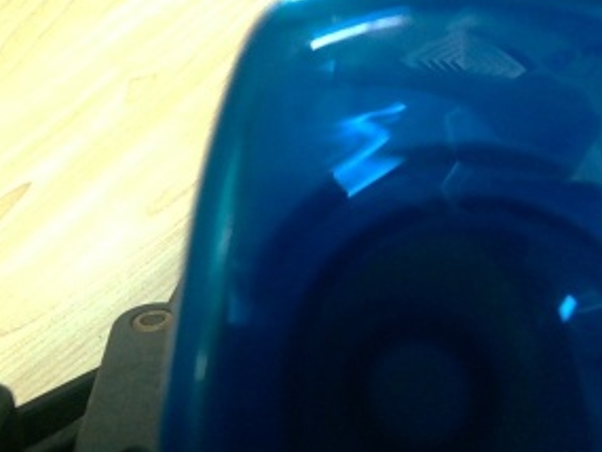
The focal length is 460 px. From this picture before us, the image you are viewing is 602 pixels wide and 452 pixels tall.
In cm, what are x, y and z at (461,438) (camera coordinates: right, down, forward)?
(6.4, 8.4, 18.0)

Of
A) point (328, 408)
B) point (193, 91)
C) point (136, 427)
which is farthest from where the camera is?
point (193, 91)

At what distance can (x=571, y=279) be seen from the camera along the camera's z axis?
0.654 feet

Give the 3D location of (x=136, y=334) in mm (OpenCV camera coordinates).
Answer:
(-29, 19, 81)

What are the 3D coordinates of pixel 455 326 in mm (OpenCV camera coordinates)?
(65, 42, 192)

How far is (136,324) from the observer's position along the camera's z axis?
83 mm

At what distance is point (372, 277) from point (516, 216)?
72 mm

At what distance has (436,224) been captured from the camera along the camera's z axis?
0.21 metres

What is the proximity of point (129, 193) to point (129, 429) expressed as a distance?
0.605ft

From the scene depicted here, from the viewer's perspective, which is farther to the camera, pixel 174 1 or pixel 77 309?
pixel 174 1

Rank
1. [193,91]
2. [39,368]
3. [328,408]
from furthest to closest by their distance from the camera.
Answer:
1. [193,91]
2. [39,368]
3. [328,408]

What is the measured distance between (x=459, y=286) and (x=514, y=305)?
0.03 m

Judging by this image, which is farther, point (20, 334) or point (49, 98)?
point (49, 98)

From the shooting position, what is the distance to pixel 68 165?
0.761 ft

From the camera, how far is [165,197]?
0.23 meters

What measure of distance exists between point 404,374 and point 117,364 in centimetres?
14.0

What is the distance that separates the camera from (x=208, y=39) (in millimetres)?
245

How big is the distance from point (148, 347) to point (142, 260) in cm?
15.1

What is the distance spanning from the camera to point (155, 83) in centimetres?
24.1

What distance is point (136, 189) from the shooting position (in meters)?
0.23

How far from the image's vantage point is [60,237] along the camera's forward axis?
224mm

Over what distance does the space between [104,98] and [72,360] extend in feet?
0.43

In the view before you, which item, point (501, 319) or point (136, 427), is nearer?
point (136, 427)
